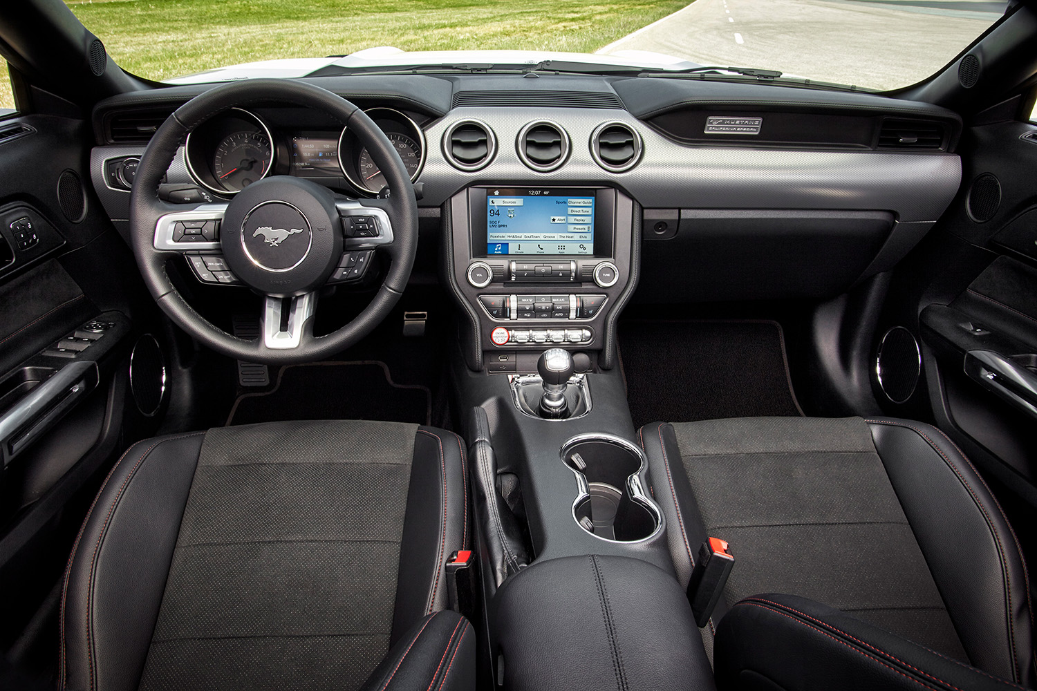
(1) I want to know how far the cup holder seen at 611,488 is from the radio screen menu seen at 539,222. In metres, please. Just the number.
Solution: 0.441
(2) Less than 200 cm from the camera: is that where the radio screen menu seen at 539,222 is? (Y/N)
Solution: Y
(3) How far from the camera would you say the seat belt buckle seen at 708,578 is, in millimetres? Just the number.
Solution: 790
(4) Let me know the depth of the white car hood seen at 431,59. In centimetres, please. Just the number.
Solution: 131.9
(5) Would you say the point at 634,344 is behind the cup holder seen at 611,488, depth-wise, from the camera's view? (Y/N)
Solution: Y
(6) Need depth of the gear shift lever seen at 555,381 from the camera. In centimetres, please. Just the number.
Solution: 100.8
